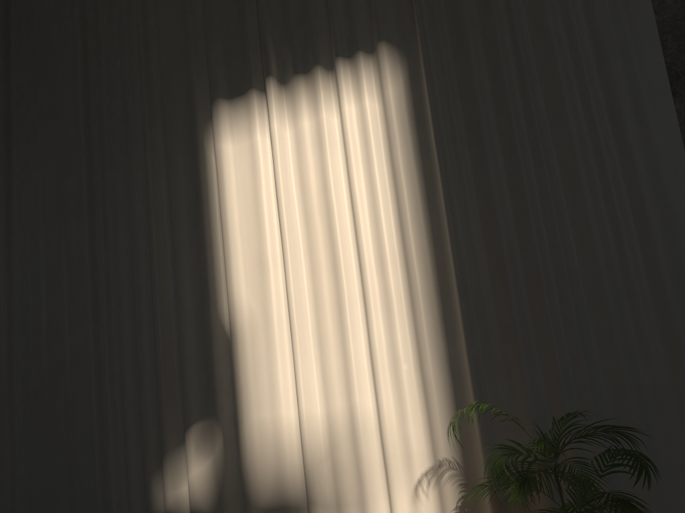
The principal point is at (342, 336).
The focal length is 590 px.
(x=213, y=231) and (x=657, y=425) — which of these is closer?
(x=657, y=425)

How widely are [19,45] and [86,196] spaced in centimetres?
224

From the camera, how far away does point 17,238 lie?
6.21 meters

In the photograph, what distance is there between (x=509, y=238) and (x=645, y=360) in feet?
4.03

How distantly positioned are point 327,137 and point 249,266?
1269 mm

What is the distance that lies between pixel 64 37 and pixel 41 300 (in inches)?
111

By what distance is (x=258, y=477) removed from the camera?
4803 millimetres

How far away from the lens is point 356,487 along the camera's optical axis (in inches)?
178

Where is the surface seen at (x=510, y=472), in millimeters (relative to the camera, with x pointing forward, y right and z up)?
(3380, 964, -787)

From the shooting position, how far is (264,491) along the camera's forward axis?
4.79 meters

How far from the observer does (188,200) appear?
17.7 feet

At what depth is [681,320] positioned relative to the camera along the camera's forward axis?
379 cm

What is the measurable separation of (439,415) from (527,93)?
2442 millimetres

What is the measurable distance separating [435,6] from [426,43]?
0.32 metres

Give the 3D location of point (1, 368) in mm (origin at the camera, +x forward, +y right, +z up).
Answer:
(6093, -3540, -337)

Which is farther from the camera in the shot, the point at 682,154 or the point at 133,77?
the point at 133,77

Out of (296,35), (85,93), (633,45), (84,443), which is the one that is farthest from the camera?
(85,93)

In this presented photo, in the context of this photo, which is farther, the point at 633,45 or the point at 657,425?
the point at 633,45

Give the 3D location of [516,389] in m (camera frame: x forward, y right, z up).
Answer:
(4.15, 1.23, -0.38)

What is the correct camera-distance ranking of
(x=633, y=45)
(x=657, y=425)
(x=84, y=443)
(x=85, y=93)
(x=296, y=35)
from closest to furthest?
(x=657, y=425), (x=633, y=45), (x=296, y=35), (x=84, y=443), (x=85, y=93)

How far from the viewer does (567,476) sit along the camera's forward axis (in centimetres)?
310

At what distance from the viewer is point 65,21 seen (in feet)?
20.5

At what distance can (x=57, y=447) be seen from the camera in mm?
5673
